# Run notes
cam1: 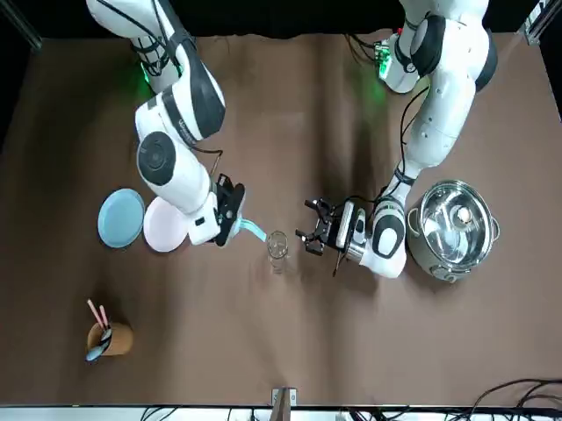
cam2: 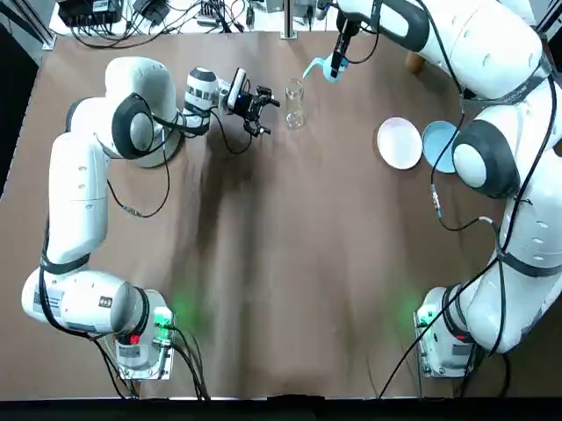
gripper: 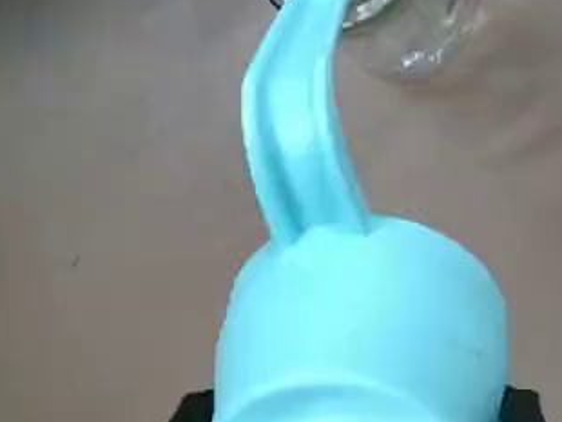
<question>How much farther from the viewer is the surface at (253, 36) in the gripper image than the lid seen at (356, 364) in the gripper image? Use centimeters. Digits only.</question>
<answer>30.6</answer>
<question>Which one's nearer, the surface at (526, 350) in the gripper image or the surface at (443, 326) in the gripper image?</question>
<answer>surface at (443, 326) in the gripper image</answer>
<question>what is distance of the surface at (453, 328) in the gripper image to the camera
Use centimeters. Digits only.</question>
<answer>13.8</answer>
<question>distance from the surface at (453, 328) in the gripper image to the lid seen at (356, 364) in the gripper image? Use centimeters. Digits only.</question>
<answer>2.5</answer>
